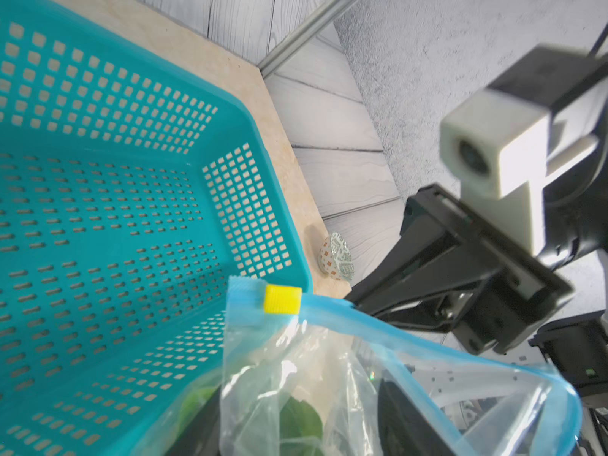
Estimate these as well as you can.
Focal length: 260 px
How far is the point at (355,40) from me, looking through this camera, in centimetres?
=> 64.3 centimetres.
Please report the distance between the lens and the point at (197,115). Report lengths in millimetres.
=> 289 millimetres.
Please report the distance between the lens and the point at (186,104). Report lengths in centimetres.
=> 26.8 centimetres.
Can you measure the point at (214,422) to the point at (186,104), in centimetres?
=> 28.0 centimetres.
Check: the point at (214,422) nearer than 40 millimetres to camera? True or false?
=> False.
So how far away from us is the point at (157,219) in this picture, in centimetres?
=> 28.5 centimetres.
